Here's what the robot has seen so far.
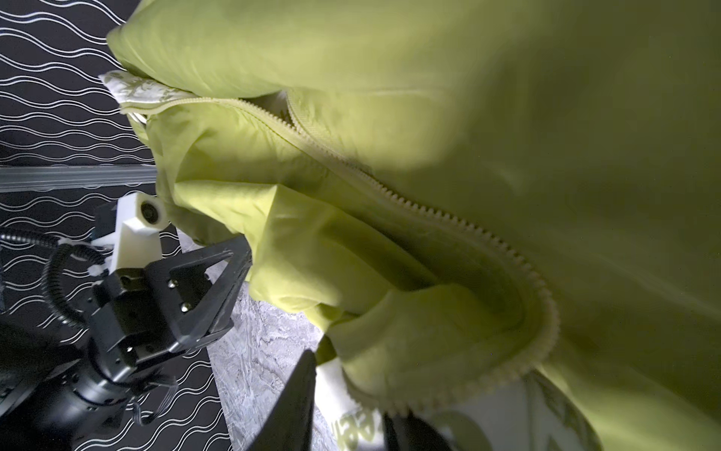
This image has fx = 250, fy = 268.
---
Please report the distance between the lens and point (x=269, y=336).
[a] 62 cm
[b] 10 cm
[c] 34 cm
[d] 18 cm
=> c
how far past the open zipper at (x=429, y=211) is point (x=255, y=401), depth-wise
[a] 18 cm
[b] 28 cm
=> b
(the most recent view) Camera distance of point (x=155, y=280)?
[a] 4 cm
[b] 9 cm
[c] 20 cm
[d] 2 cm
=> c
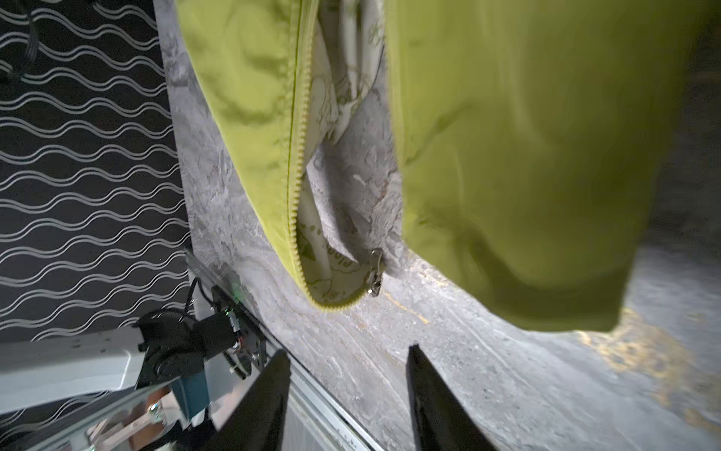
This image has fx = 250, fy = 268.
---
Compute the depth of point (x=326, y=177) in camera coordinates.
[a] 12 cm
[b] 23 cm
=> b
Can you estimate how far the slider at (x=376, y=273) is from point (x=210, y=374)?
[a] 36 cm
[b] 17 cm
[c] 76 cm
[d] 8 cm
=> c
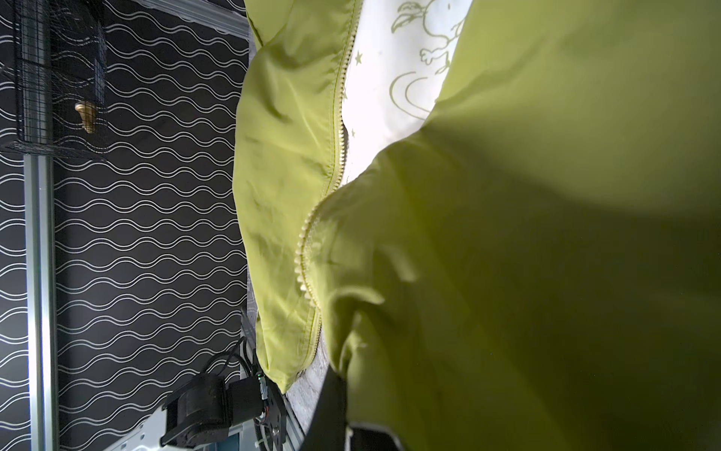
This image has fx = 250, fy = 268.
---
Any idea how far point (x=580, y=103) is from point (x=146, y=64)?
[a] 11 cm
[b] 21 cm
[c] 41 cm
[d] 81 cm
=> d
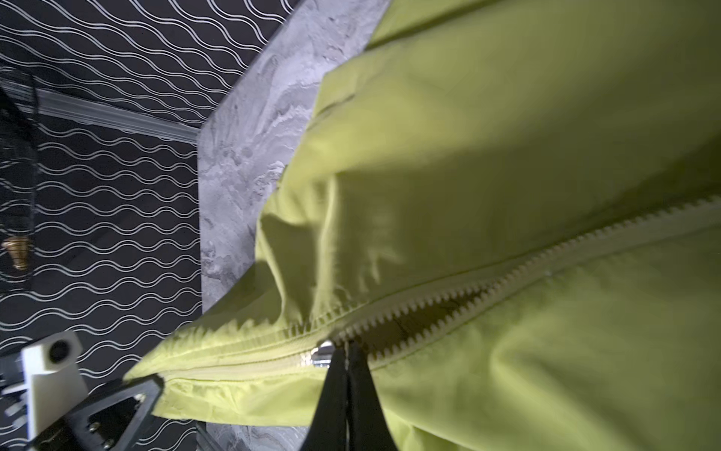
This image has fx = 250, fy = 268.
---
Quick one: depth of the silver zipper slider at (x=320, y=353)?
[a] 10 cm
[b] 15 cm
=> a
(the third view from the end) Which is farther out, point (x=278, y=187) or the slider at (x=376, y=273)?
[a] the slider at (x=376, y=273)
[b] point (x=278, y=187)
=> a
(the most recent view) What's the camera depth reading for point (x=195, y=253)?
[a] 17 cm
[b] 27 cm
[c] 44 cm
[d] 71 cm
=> d
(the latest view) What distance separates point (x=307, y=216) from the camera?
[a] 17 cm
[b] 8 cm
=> a
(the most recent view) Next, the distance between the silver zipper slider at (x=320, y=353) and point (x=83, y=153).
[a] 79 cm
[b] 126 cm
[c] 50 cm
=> a
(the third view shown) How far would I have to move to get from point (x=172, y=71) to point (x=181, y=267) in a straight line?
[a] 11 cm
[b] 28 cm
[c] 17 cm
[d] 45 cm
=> d
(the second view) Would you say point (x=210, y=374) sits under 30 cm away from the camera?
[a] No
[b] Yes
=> a
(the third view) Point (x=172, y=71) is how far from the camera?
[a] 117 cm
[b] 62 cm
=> b
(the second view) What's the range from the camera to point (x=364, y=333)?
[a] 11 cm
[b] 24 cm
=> b
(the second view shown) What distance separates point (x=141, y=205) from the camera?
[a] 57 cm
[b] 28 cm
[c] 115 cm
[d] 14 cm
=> a
